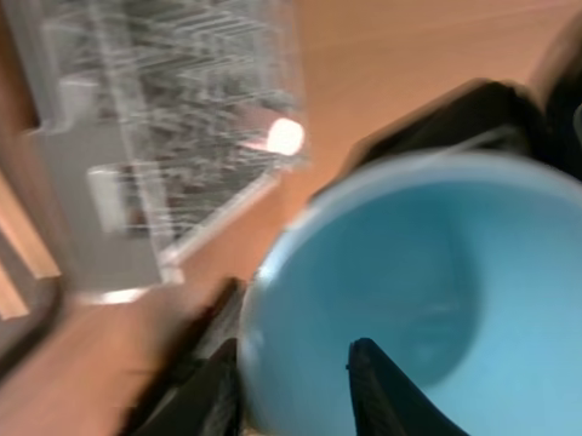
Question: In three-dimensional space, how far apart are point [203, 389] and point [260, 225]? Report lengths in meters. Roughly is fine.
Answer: 0.74

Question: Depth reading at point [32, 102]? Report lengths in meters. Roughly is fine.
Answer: 0.33

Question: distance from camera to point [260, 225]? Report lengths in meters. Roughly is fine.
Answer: 0.80

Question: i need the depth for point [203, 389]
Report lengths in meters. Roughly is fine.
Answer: 0.07

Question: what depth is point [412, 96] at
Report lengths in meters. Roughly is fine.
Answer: 0.80

